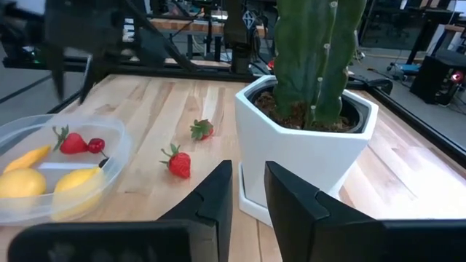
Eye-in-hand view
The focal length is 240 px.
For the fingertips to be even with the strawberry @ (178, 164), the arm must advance 18.8 cm.
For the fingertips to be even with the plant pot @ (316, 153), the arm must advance 8.4 cm.
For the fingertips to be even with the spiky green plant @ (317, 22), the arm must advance 10.7 cm.
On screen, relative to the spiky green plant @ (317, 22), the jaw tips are lower.
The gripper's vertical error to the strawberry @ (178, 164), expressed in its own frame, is 9.7 cm down.
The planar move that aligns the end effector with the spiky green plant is 5.6 cm right and 7.0 cm up.
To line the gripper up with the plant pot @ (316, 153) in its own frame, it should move 6.0 cm right and 3.2 cm down.
